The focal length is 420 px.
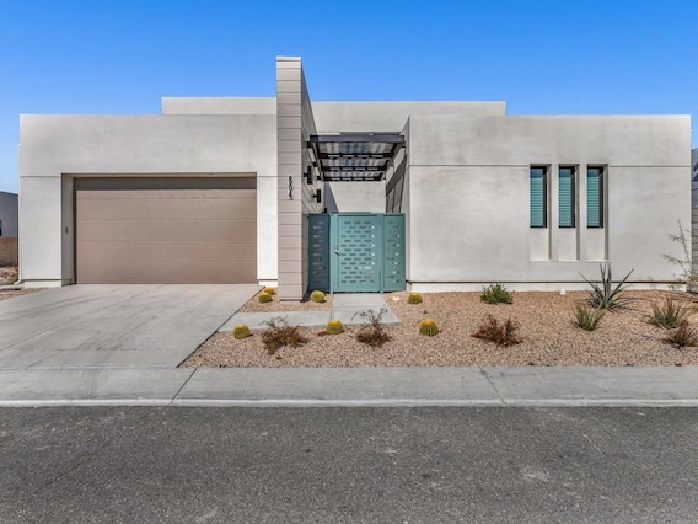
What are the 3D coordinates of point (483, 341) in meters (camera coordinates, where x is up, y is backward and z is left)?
(-1.27, -6.73, -2.15)

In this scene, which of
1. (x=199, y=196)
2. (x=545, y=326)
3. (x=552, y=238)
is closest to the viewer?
(x=545, y=326)

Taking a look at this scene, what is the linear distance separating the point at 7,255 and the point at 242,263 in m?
21.6

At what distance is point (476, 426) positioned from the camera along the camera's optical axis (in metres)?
3.90

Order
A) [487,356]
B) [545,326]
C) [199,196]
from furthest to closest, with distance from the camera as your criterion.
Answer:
[199,196], [545,326], [487,356]

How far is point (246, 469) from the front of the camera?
10.3ft

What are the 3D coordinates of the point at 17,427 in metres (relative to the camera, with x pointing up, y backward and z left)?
(-1.54, -3.87, 3.09)

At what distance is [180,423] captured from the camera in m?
3.95

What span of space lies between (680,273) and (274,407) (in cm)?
1236

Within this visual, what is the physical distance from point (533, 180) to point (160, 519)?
1191cm

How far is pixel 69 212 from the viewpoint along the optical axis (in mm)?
14056

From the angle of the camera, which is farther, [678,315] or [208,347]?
[678,315]

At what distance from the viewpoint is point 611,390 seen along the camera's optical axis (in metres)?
4.80

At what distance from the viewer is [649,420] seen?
4.06 meters

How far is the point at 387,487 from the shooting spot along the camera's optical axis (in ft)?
9.50

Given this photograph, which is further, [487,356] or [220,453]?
[487,356]

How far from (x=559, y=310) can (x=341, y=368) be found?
5.70 meters

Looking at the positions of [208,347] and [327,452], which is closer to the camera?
[327,452]

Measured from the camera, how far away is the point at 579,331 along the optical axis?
7.27 m

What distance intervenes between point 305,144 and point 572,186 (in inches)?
299

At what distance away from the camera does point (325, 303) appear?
10642 millimetres

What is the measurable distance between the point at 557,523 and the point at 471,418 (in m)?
1.55

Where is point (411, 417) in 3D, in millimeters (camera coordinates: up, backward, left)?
(-1521, -4110, -605)
